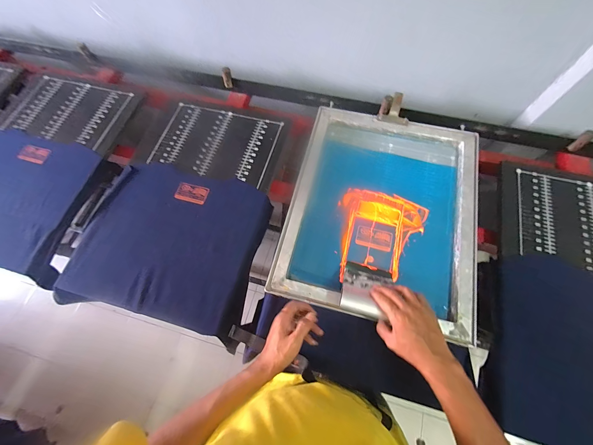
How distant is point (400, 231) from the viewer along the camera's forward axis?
1.946ft

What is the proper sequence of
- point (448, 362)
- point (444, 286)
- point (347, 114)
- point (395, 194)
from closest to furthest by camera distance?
point (448, 362) → point (444, 286) → point (395, 194) → point (347, 114)

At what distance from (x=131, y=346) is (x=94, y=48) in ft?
4.658

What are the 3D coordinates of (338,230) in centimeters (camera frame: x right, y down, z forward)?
(10.0, 2.0, 60.2)

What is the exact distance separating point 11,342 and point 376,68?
2222 mm

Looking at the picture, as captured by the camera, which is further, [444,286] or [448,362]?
[444,286]

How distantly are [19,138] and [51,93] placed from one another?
176mm

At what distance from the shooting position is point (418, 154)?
66.6 cm

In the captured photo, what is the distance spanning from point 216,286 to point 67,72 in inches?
38.27

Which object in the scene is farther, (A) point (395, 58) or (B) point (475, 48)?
(A) point (395, 58)

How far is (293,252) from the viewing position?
1.911 feet

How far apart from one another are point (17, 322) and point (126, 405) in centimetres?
81.8

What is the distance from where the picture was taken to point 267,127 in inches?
28.53

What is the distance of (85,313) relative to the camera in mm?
1391

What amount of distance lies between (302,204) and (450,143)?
1.375ft

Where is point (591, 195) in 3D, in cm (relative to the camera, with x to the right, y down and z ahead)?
(69.6, -6.5, 60.3)

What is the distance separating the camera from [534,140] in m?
0.705

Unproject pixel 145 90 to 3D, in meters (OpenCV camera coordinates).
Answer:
(-0.469, -0.410, 0.793)

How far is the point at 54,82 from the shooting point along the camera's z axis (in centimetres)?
80.2

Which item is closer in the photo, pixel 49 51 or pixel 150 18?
pixel 150 18

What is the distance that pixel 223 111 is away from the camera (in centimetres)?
75.0

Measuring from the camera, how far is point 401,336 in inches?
16.05

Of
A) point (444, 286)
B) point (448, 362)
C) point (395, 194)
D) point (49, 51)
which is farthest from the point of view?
point (49, 51)
